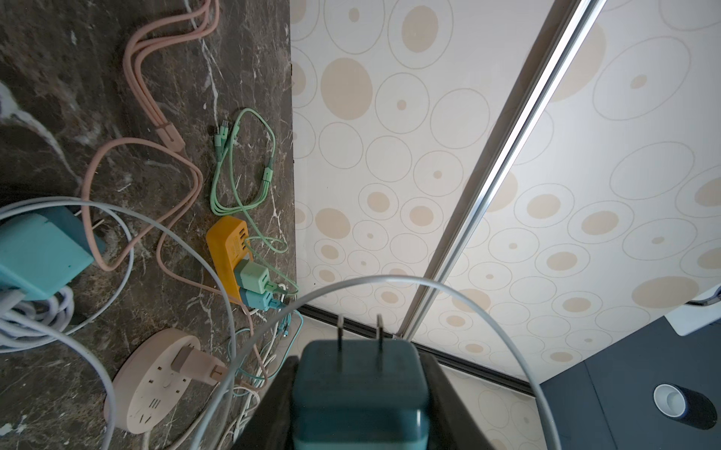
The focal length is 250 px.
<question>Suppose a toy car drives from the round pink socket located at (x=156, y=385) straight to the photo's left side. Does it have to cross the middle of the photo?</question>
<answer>No.</answer>
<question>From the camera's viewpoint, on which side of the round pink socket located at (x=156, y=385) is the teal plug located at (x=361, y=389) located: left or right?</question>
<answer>Right.</answer>
